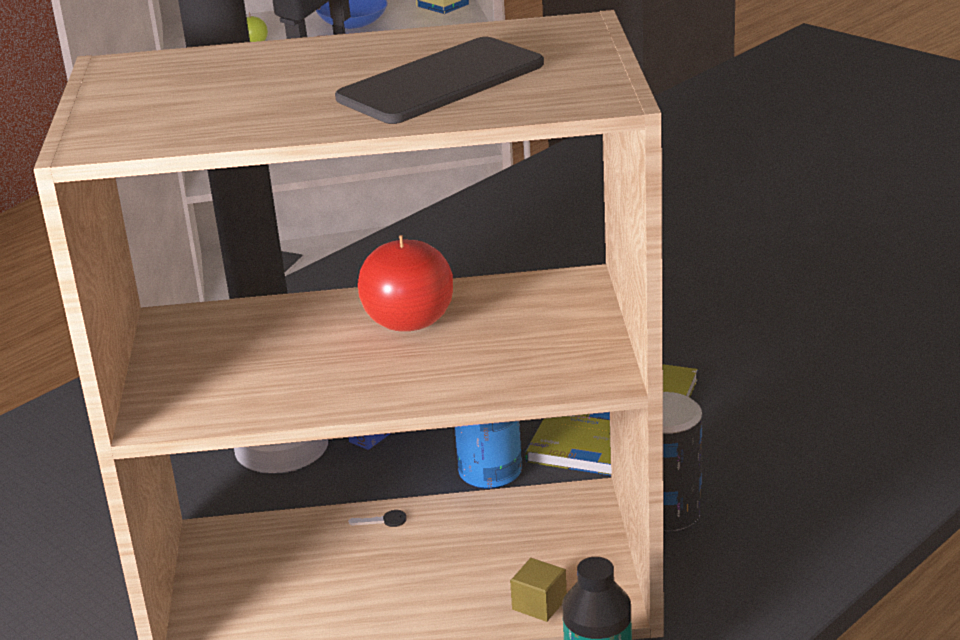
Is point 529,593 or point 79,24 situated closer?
point 529,593

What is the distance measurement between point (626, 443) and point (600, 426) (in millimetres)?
222

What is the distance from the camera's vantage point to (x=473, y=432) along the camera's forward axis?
156.3 cm

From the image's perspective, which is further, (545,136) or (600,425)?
(600,425)

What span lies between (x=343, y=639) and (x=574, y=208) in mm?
884

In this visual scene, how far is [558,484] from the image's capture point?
62.23 inches

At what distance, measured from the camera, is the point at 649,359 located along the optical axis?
1.252 metres

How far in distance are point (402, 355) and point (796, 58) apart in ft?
4.606

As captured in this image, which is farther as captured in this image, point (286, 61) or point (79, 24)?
point (79, 24)

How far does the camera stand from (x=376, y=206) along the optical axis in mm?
3485

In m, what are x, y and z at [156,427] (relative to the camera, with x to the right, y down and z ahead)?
(-0.259, 0.086, 1.274)

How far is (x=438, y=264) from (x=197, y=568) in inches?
15.53

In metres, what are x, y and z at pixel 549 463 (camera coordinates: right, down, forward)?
(0.071, 0.147, 1.630)

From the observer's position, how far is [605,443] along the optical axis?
1.632 meters

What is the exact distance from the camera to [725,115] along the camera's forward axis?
2.369m

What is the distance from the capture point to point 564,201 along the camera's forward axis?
7.064 feet

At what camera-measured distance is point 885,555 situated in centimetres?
147.4
